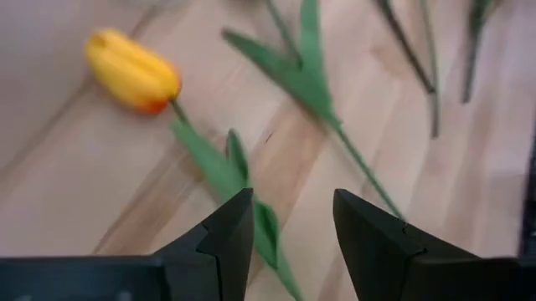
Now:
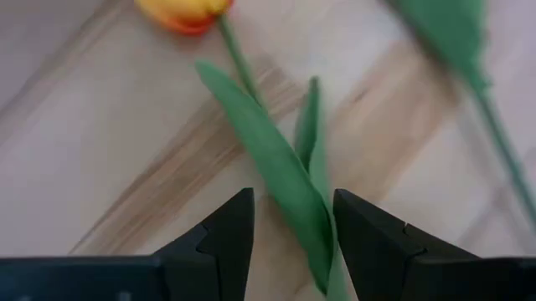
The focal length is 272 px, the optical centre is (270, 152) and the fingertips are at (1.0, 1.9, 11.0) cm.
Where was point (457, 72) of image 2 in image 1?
[322, 116]
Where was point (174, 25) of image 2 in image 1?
[142, 105]
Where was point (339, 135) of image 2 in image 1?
[259, 165]
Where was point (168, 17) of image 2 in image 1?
[139, 100]
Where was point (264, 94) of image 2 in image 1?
[209, 143]
